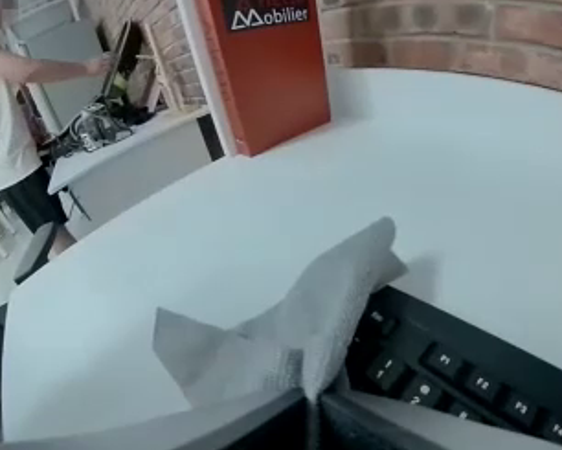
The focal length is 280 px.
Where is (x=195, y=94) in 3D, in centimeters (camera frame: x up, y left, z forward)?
(54.2, 36.0, 111.2)

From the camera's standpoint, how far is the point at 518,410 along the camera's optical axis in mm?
72

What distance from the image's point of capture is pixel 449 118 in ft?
1.12

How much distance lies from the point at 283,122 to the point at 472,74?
305 millimetres

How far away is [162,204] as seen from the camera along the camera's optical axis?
13.77 inches

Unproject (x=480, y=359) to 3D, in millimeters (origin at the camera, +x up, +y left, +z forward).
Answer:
(-59, -88, 95)

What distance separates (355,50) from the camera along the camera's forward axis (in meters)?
0.49

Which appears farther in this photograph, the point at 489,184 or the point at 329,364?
the point at 489,184

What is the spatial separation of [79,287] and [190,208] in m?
0.15

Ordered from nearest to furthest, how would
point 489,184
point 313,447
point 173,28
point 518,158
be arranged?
point 313,447 → point 489,184 → point 518,158 → point 173,28

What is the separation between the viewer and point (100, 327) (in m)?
0.20

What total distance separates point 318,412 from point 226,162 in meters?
0.37

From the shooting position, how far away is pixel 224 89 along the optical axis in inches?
14.22

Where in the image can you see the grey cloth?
[281, 316]

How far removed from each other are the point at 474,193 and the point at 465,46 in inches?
11.16

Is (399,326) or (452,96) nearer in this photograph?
(399,326)

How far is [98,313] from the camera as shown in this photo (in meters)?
0.21

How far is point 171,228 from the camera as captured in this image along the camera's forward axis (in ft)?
0.97
